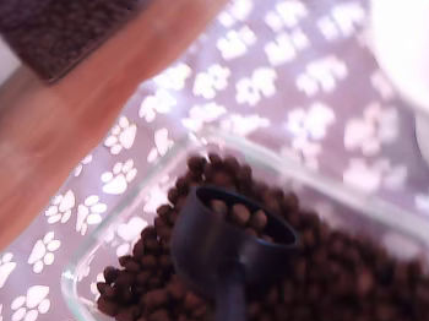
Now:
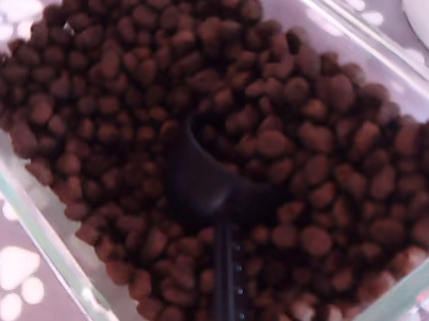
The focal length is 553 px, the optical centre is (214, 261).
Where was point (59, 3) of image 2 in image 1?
[152, 223]
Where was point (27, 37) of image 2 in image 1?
[131, 252]
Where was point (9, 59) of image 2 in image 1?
[120, 271]
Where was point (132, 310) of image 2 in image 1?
out of view
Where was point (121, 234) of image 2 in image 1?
out of view
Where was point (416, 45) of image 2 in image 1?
out of view
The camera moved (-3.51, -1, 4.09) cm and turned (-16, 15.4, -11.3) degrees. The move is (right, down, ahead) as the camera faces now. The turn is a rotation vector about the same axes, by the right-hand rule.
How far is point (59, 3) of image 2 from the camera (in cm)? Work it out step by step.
Same point in image 1: (152, 223)
Lens distortion: small
Corrected for the turn = (152, 223) rotated by (16, -15.4, 11.3) degrees = (10, 22)
Disparity in x = 10 − 59 = -49 px
Pixels from centre = 10 − 214 = -204 px
Depth = (focal length × move right − pixels from centre × move ahead) / disparity = (553 × (-3.51) − (-204) × 4.09) / (-49) = (-1941.03 − (-834.36)) / (-49) = -1106.67 / (-49) = 22.6 cm
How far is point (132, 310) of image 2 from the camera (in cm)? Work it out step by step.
Same point in image 1: out of view, so can't triangulate
Depth ≈ 17.2 cm
